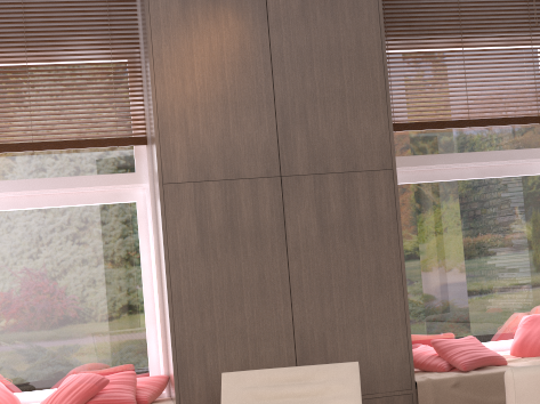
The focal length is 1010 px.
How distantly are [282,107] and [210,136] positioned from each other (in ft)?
1.49

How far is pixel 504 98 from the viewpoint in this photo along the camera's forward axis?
679cm

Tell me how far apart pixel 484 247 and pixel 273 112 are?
1.88 meters

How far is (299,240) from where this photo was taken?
5919 mm

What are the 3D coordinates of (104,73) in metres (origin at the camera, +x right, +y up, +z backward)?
(-1.02, 0.79, -6.40)

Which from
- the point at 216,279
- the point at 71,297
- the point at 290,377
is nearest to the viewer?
the point at 290,377

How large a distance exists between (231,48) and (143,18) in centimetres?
62

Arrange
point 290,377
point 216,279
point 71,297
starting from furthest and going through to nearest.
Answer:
point 71,297
point 216,279
point 290,377

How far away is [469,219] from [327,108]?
1.48m

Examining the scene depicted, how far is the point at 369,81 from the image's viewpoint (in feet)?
19.9

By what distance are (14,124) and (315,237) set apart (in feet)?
6.46

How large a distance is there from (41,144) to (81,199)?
419mm

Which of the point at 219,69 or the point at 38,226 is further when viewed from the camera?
the point at 38,226

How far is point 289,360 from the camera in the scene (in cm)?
585

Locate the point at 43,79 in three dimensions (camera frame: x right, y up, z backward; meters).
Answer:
(-1.38, 0.75, -6.36)

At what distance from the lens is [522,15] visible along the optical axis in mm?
6879

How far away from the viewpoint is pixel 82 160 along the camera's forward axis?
21.1ft

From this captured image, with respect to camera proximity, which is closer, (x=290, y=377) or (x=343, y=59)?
(x=290, y=377)

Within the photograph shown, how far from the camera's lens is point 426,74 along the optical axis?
6.72m

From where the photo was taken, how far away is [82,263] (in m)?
6.44

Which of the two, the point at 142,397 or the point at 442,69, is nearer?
the point at 142,397

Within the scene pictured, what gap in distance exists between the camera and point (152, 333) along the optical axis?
6.44m

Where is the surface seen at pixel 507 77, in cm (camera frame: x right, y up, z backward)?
(164, 86, -689)
